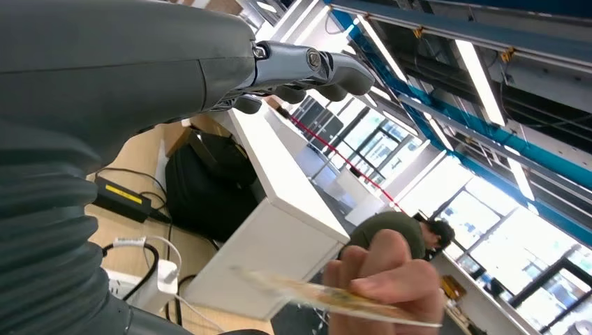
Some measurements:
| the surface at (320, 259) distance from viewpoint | 57.7 centimeters |
